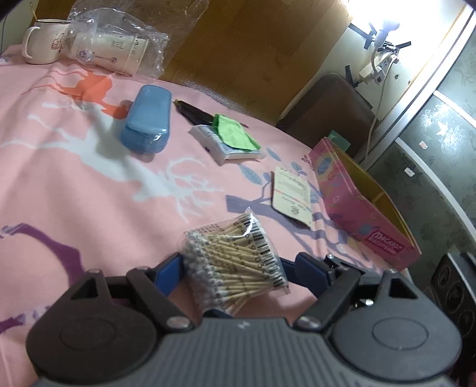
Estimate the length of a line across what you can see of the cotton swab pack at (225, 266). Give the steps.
Real size: about 6.2 cm
Endpoints: (189, 280), (274, 249)
Size in pixels = sqrt((274 - 189)^2 + (280 - 249)^2) = 90 px
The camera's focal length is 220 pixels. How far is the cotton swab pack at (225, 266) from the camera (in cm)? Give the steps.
Depth = focal length * real size / size in pixels = 220 * 6.2 / 90 = 15.2 cm
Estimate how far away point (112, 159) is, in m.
0.183
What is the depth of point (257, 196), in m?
0.288
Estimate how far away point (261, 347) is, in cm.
4.8
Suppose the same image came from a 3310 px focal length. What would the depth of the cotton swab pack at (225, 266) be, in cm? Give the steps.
Depth = focal length * real size / size in pixels = 3310 * 6.2 / 90 = 228.0 cm
